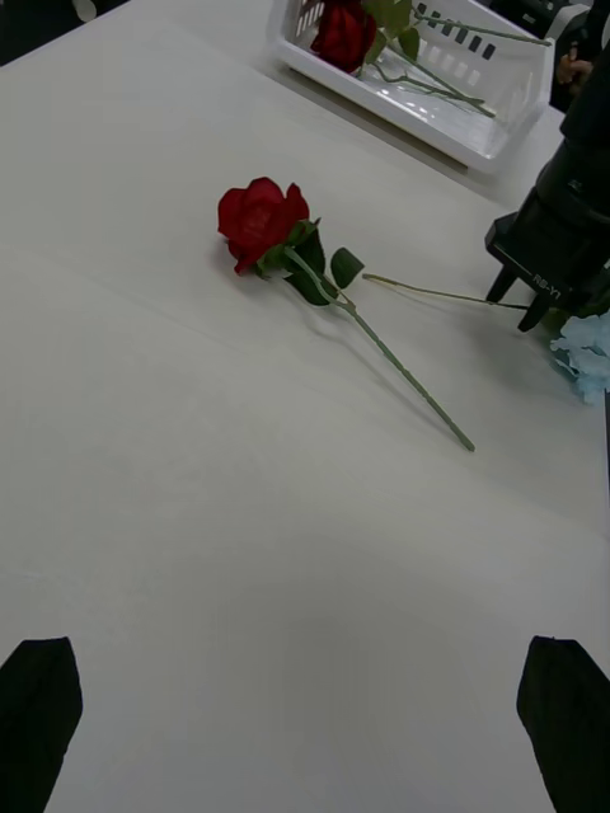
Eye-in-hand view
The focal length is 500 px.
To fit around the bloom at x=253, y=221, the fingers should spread 5.4 centimetres.
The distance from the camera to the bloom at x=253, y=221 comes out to 42.9 centimetres.
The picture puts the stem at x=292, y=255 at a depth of 44.8 centimetres.
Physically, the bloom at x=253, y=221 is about 7.5 centimetres in length.
